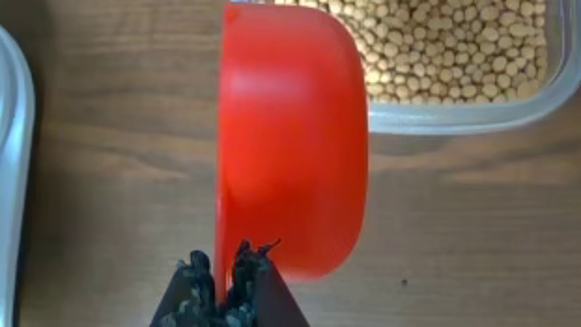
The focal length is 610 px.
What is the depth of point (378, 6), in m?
0.30
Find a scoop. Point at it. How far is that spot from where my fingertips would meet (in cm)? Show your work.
Where the fingertips would meet: at (205, 314), depth ≈ 9.5 cm
Scoop: at (294, 92), depth ≈ 10.6 cm
Forward = object depth − fingertip depth = 10.6 − 9.5 = 1.1 cm
Right of the fingertips ≈ 1.5 cm
Down from the fingertips ≈ -3.5 cm
Total distance = √(forward² + right² + down²) = √(1.1² + 1.5² + (-3.5)²) = 4.0 cm
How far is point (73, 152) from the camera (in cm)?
37.6
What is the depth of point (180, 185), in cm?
35.5
